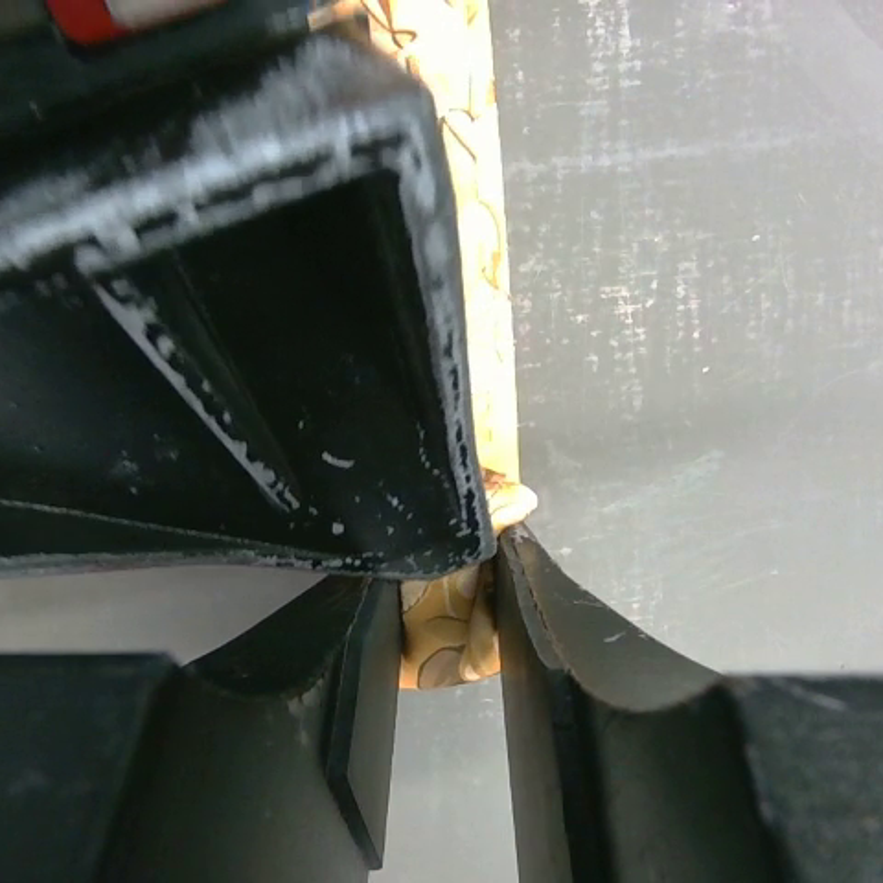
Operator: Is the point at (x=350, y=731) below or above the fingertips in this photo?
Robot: below
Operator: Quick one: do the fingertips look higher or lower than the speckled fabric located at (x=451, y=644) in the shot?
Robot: higher
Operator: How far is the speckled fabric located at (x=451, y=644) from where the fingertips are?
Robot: 2cm
